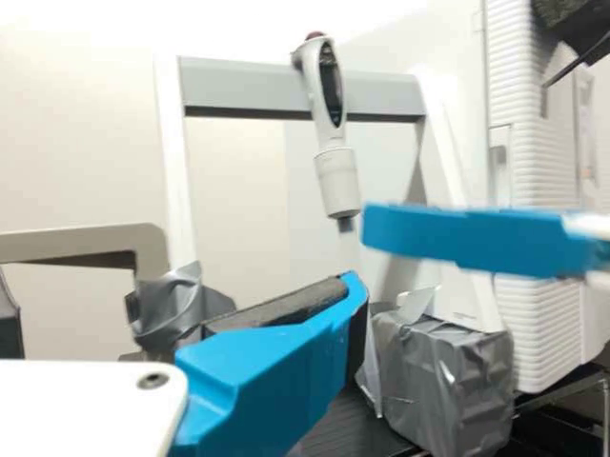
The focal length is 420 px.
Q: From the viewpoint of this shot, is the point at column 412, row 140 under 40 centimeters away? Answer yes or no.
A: No.
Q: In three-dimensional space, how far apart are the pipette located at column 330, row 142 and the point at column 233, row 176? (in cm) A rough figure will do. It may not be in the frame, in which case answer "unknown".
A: 65 centimeters.
